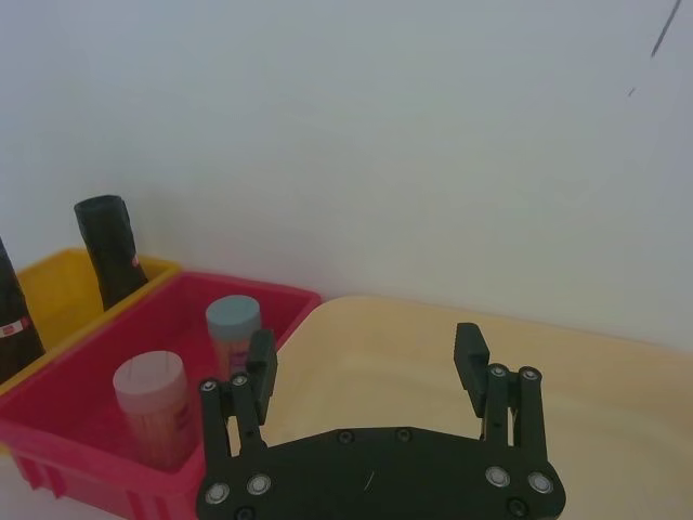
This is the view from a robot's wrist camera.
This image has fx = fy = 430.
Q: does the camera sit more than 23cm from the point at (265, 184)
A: yes
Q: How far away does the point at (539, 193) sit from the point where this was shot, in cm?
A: 34.6cm
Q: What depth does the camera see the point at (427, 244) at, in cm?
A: 40.3cm
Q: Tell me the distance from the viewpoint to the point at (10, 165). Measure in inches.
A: 21.6in
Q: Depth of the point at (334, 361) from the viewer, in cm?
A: 43.5cm
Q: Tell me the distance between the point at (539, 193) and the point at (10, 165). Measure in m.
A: 0.634m
